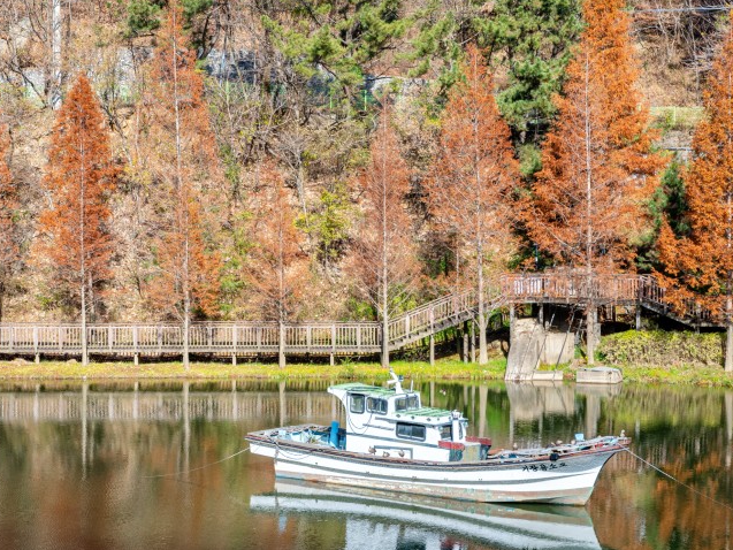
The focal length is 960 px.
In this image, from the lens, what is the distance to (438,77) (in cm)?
5216

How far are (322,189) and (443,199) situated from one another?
11377mm

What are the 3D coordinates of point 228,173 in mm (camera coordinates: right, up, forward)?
(-7874, 5803, 54624)

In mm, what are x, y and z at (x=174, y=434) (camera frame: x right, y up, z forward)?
(-6538, -5424, 32470)

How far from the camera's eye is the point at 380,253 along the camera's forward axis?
4581 centimetres

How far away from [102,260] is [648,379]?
2596cm

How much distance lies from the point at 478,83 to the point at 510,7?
19.6ft

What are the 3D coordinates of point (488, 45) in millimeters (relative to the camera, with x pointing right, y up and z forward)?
(6670, 12590, 53307)

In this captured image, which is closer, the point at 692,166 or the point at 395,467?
the point at 395,467

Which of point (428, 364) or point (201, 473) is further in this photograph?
point (428, 364)

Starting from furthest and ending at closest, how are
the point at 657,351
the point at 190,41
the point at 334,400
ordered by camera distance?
the point at 190,41, the point at 657,351, the point at 334,400

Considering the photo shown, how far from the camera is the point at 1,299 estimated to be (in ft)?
167

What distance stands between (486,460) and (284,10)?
37.7 metres

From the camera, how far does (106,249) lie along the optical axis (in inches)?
1844

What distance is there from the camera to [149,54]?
6077 centimetres

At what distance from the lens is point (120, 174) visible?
55005 mm

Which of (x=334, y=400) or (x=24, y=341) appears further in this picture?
(x=24, y=341)

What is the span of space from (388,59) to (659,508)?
44.7 m

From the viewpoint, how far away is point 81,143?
151ft

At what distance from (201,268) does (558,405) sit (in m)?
18.2

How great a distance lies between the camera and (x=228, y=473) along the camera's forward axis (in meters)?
27.8

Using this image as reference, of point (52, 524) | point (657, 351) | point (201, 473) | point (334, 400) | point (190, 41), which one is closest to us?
point (52, 524)

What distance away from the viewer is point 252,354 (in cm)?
4760
